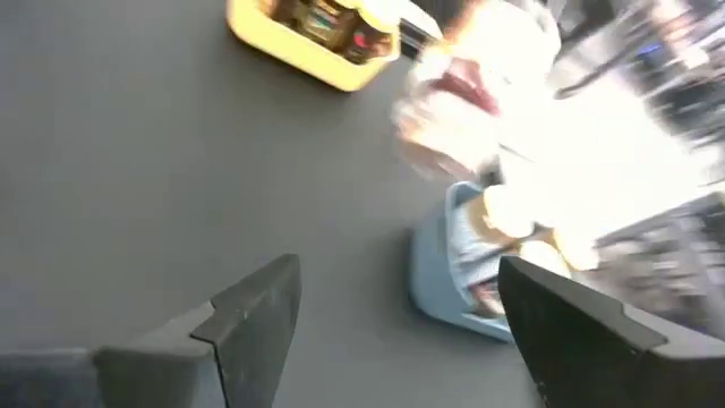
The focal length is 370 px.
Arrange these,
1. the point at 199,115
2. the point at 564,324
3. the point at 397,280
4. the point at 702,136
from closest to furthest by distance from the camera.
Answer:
the point at 564,324
the point at 199,115
the point at 397,280
the point at 702,136

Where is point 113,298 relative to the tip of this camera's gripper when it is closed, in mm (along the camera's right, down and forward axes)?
(-183, 46, 140)

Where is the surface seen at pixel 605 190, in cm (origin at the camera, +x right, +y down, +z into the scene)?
(219.4, -12.9, 330.5)

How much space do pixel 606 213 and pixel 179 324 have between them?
3.697 m

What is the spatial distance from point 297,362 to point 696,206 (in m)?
2.917

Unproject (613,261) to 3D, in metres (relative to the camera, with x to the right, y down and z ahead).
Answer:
(1.802, 0.406, 2.625)

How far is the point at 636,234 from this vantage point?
2472mm

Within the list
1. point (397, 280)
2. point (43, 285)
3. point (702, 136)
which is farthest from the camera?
point (702, 136)

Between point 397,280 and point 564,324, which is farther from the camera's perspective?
point 397,280

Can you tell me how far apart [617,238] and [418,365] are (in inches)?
109.64

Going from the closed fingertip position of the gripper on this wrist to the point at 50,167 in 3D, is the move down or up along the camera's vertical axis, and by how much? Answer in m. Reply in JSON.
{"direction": "up", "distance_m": 0.046}

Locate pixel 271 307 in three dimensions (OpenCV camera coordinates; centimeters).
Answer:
(-2.1, 2.3, 8.3)

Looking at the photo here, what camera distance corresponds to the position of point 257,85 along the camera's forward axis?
0.409m

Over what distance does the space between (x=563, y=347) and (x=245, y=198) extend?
0.305m

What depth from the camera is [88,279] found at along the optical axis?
0.246 m

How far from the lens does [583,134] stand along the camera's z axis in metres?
3.621

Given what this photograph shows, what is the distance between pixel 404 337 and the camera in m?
0.367

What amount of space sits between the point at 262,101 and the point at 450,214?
0.775 ft

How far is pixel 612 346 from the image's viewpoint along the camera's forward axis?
0.063 meters

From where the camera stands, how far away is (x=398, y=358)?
351 mm

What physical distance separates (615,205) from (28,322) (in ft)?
12.972

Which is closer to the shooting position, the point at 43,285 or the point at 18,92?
the point at 43,285

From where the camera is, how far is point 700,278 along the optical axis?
2301mm

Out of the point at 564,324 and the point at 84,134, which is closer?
the point at 564,324

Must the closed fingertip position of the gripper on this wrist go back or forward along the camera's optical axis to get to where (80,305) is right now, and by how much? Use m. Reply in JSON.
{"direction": "forward", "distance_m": 0.128}

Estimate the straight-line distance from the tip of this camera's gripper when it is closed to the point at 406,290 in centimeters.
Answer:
29.7

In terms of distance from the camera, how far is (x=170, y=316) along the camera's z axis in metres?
0.263
